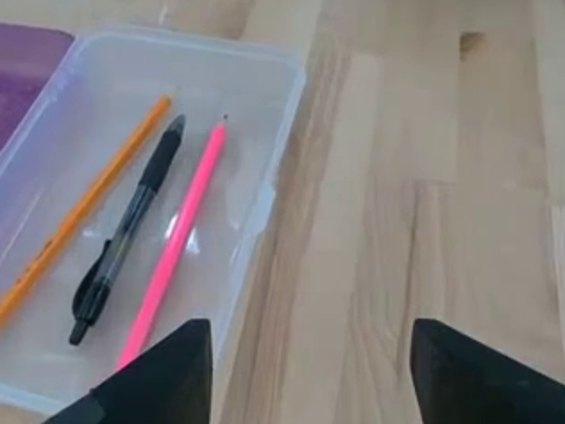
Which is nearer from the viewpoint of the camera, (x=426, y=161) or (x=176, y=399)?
(x=176, y=399)

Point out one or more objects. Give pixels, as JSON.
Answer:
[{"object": "clear case", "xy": [106, 188]}]

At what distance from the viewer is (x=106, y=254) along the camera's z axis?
0.272m

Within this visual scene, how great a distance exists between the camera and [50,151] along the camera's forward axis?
311 millimetres

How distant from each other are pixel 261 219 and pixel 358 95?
126 millimetres

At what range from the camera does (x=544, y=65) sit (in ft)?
1.199

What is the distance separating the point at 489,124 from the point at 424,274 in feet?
0.364

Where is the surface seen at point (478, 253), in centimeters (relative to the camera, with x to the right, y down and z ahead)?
(9.5, 2.0, 28.3)

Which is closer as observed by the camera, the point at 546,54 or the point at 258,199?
the point at 258,199

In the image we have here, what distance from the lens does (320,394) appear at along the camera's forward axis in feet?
0.792

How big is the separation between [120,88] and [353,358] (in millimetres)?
214

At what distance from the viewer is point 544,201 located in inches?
11.87

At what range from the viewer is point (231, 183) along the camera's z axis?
31.0 centimetres

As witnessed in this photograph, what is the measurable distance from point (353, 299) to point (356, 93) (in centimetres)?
14.0

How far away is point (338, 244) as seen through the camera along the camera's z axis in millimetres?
287

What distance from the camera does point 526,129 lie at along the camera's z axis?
33.2 cm

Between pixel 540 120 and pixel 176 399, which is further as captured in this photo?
pixel 540 120

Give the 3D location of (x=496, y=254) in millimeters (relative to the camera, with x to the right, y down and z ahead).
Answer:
(103, 21, 282)
